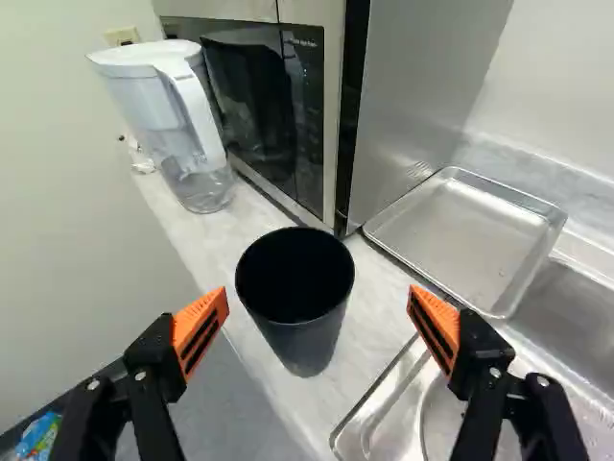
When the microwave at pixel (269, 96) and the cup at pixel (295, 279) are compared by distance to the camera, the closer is the cup.
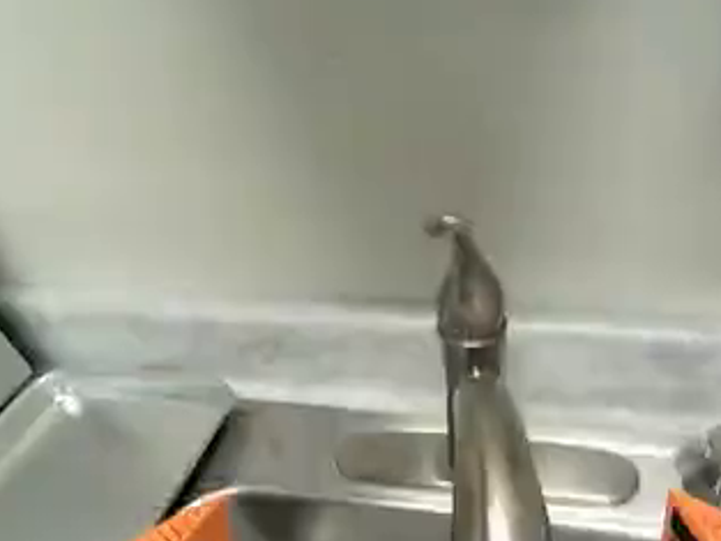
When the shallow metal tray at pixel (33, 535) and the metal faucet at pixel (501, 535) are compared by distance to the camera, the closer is the metal faucet.
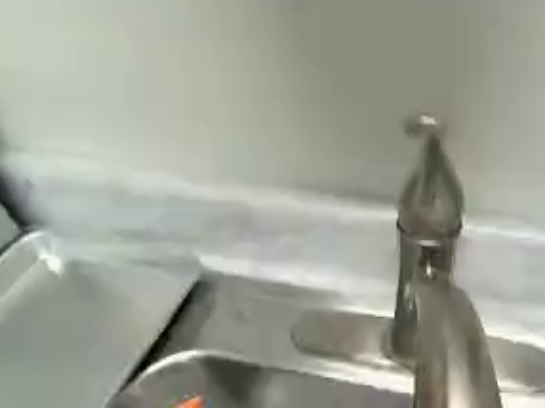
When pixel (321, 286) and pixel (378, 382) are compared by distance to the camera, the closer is pixel (378, 382).
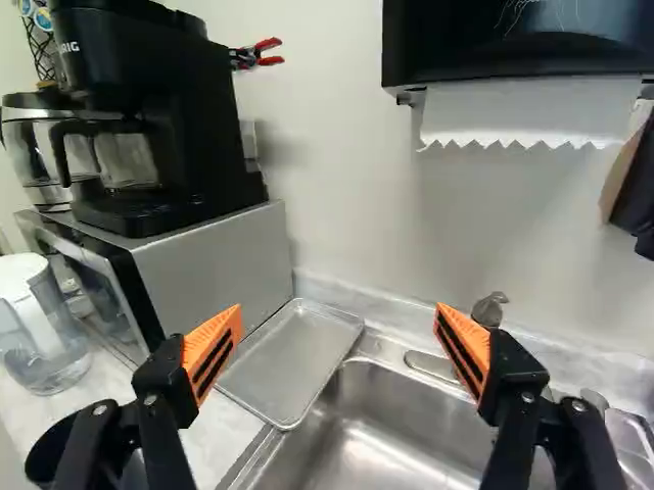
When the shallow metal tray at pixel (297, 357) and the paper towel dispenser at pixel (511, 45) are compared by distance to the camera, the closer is the paper towel dispenser.
